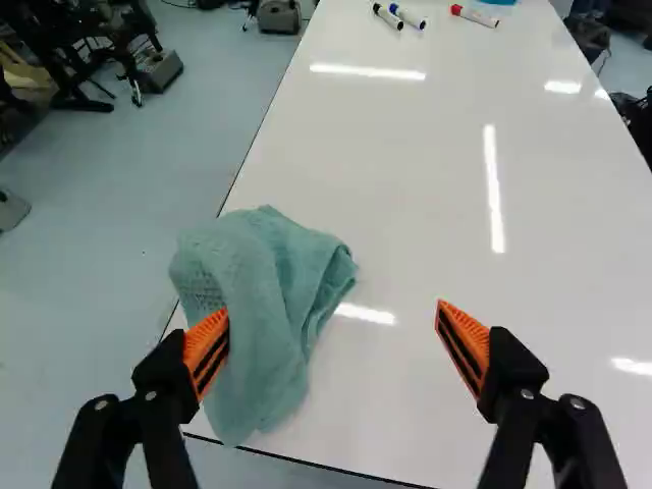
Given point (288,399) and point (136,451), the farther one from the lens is point (136,451).
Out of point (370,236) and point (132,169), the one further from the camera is point (132,169).
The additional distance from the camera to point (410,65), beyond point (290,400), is 26 centimetres.
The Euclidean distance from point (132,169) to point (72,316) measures 89 centimetres.
